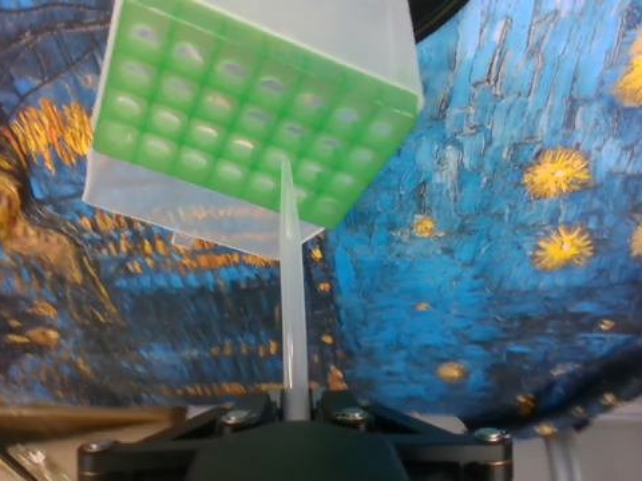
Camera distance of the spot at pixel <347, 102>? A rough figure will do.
242 millimeters

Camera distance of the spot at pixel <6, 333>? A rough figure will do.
679 millimeters

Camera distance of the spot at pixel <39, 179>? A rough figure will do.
478 millimeters

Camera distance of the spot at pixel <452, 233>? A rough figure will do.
513 millimeters

